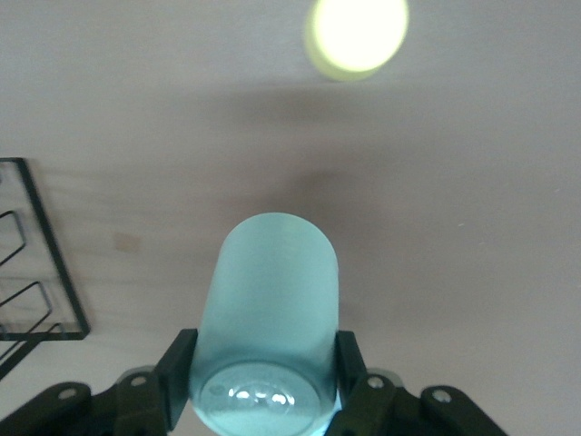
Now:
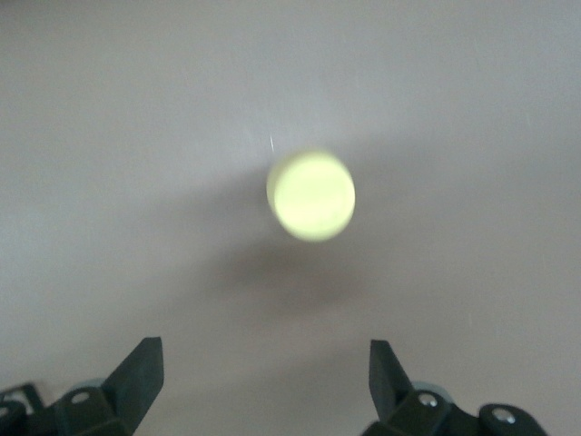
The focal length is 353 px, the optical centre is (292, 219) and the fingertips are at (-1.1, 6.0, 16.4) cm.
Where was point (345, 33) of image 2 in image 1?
out of view
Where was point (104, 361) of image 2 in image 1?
[98, 157]
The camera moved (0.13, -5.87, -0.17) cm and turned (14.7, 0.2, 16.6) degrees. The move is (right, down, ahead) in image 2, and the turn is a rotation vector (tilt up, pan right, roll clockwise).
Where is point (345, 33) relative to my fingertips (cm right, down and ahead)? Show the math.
In image 1: out of view, so can't triangulate
Depth by eye ≈ 30.5 cm
Right of the camera ≈ 4.6 cm
Down from the camera ≈ -16.3 cm
From the fingertips = (right, down, depth) − fingertips = (4.6, -16.3, 30.5) − (-1.1, 6.0, 16.4) = (5.7, -22.3, 14.1) cm
Would the fingertips close on that exact spot? no
